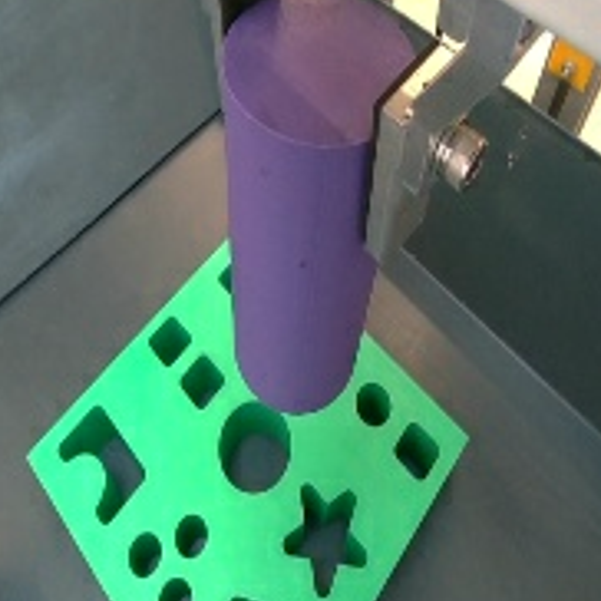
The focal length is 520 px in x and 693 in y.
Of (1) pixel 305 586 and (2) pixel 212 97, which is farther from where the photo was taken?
(2) pixel 212 97

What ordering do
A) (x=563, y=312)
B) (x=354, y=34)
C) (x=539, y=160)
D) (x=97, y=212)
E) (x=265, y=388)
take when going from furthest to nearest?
(x=97, y=212)
(x=563, y=312)
(x=539, y=160)
(x=265, y=388)
(x=354, y=34)

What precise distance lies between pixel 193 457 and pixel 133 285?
169 mm

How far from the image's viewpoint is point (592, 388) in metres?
0.422

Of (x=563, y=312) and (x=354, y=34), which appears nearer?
(x=354, y=34)

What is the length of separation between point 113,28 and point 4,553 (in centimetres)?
37.6

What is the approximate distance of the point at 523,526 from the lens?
407 millimetres

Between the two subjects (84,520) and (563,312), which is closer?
(84,520)

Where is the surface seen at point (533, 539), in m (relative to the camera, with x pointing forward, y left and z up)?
(0.403, -0.177, -0.137)

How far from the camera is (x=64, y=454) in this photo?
1.248 feet

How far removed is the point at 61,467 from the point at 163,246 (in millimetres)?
193

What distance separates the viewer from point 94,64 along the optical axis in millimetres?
504

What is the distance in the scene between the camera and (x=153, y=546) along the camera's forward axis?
36.8 centimetres

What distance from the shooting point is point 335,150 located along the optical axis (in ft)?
0.372

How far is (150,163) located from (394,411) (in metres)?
0.326

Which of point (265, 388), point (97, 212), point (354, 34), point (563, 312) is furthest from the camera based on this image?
point (97, 212)

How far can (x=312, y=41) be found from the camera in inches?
5.06

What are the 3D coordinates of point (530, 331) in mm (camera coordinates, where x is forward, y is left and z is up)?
(443, -195, -20)

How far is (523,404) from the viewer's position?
0.447 meters

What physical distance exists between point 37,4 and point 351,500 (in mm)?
438

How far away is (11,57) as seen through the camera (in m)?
0.462

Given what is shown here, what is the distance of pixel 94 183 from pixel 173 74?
12.6 centimetres

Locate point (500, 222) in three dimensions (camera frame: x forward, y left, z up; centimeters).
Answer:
(41.4, -16.0, 4.7)
